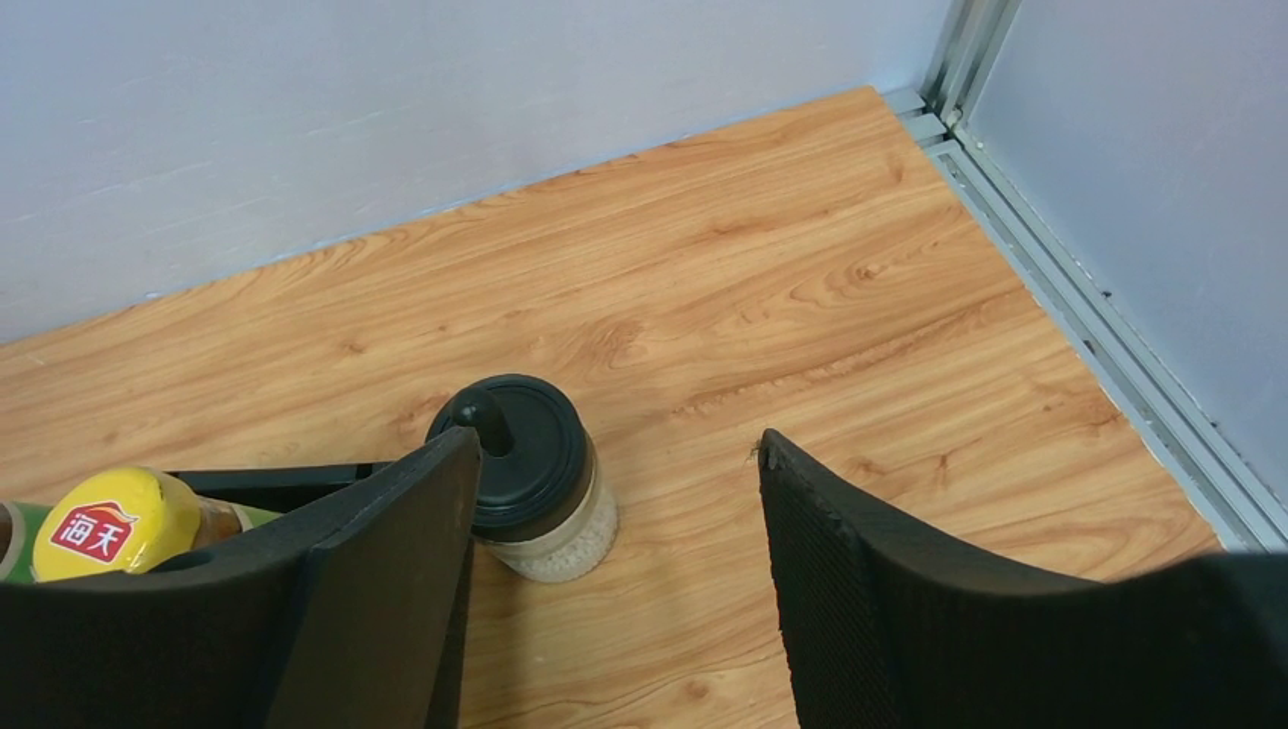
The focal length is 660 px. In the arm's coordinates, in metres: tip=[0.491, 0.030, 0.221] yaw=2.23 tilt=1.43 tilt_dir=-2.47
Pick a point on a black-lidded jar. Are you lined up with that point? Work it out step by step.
Black-lidded jar: pixel (547, 504)
Where the gripper would land if lowered vertically: (666, 615)
Error right in the picture ~ -0.037 m
Error up in the picture ~ 0.020 m
Picture right, in the arm's axes = (cos(yaw), sin(yaw)) = (cos(2.23), sin(2.23)) = (-0.612, 0.790)
Picture up, in the arm's axes = (-sin(yaw), cos(yaw)) = (-0.790, -0.612)
Move = error right * picture right + error up * picture up = -0.037 * (-0.612, 0.790) + 0.020 * (-0.790, -0.612) = (0.007, -0.041) m
Target = tip + move = (0.491, 0.030) + (0.007, -0.041) = (0.498, -0.011) m
Length of the move = sqrt(0.007**2 + (-0.041)**2) = 0.042 m
Lined up (within 0.02 m)? 0.042 >= 0.02, so no
